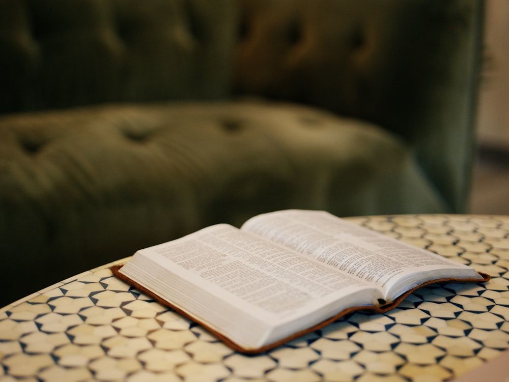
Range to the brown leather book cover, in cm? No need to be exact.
61
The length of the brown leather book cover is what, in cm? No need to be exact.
30
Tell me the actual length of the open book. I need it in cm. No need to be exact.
31
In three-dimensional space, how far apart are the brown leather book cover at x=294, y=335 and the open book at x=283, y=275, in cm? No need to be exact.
7
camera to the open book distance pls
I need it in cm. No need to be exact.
66
